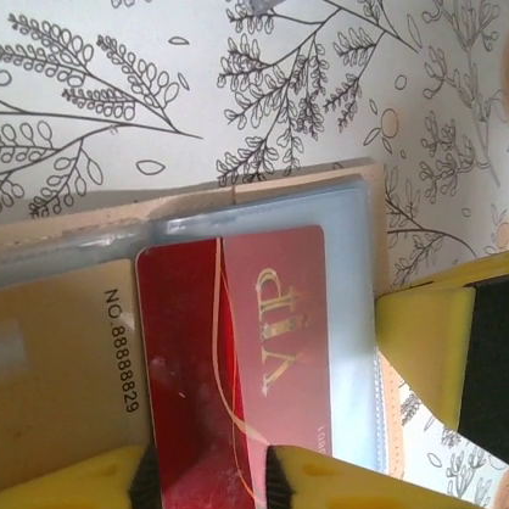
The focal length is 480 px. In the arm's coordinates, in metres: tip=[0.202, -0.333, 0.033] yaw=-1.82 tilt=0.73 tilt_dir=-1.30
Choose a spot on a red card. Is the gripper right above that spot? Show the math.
Red card: at (235, 315)
Where the gripper would land: (189, 453)
Offset right in the picture ≈ 0.012 m
Offset up in the picture ≈ 0.028 m
Picture right, in the arm's axes = (cos(yaw), sin(yaw)) = (cos(-1.82), sin(-1.82)) = (-0.247, -0.969)
Picture up, in the arm's axes = (-sin(yaw), cos(yaw)) = (0.969, -0.247)
Move = offset right × picture right + offset up × picture up = 0.012 × (-0.247, -0.969) + 0.028 × (0.969, -0.247) = (0.024, -0.019) m
Goal = tip + move = (0.202, -0.333) + (0.024, -0.019) = (0.226, -0.352) m
Distance to move = √(0.024² + (-0.019)²) = 0.031 m
Lined up (within 0.02 m)? 0.031 ≥ 0.02, so no
